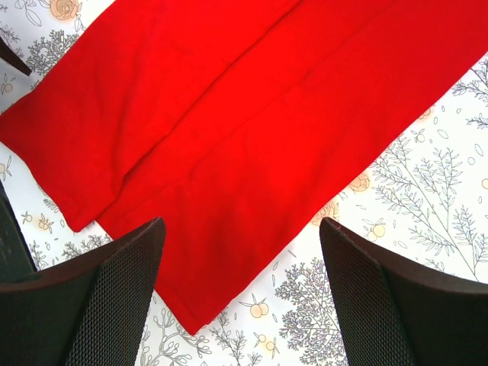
Operator: With the gripper at the image centre, which of its sides is more likely to bump the floral table cloth at <417, 202>, right or left?
Robot: right
Operator: Which side of the frame, right or left, holds the floral table cloth at <417, 202>?
Robot: right
